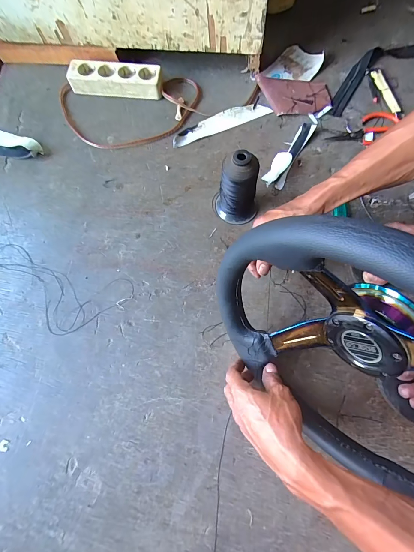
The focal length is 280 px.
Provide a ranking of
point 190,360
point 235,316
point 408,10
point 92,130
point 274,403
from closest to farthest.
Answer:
1. point 274,403
2. point 235,316
3. point 190,360
4. point 92,130
5. point 408,10

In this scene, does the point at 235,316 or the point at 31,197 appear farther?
the point at 31,197

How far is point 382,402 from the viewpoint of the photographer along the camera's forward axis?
42.4cm

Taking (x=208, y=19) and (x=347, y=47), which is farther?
(x=347, y=47)

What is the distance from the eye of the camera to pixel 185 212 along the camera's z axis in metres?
0.531

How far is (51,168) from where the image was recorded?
56.3cm

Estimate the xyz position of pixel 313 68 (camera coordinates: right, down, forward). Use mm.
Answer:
(238, -462, 606)

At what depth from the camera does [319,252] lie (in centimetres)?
19.6

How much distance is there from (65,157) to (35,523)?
0.618 metres

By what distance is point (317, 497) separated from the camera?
0.262 m

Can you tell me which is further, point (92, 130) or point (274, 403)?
point (92, 130)

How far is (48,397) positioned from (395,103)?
881mm

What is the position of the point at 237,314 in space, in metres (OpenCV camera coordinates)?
(0.043, 0.055, 0.391)

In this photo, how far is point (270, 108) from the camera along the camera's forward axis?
58.9 cm

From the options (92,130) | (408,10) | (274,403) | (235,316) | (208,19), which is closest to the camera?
(274,403)

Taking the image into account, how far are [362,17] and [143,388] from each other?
1.002m

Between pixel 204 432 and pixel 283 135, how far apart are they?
57.5 centimetres

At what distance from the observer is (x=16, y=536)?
0.393 m

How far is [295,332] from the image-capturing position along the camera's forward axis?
1.224ft

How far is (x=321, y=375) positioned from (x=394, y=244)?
1.107 feet

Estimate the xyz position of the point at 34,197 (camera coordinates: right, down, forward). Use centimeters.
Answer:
(-34.0, -15.5, 55.1)

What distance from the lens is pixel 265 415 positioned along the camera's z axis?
0.313 m

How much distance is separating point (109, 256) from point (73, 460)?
0.326 meters
